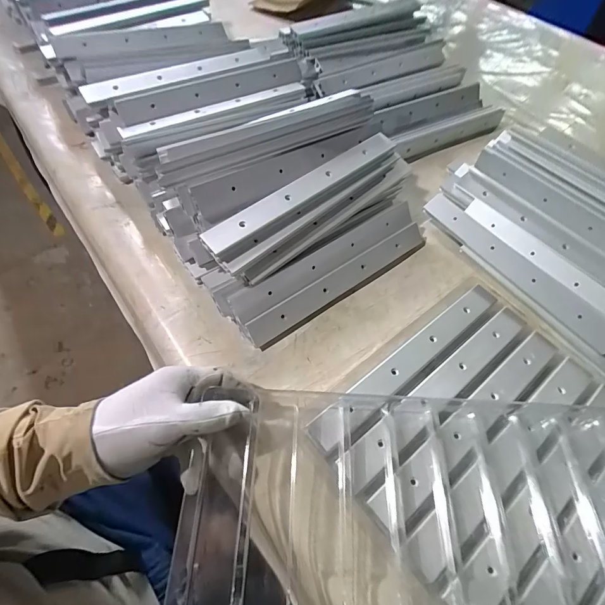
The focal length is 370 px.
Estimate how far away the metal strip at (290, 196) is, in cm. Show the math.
Edge pixels: (209, 251), (392, 144)
Actual size ≈ 23.4 cm
Apparent size = √((392 − 209)² + (251 − 144)²) = 212 px
Depth = focal length × actual size ÷ apparent size = 370 × 23.4 ÷ 212 = 40.8 cm
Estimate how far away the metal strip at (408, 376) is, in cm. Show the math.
Edge pixels: (321, 444), (490, 294)
Actual size ≈ 22.6 cm
Apparent size = √((490 − 321)² + (444 − 294)²) = 226 px
Depth = focal length × actual size ÷ apparent size = 370 × 22.6 ÷ 226 = 37.0 cm
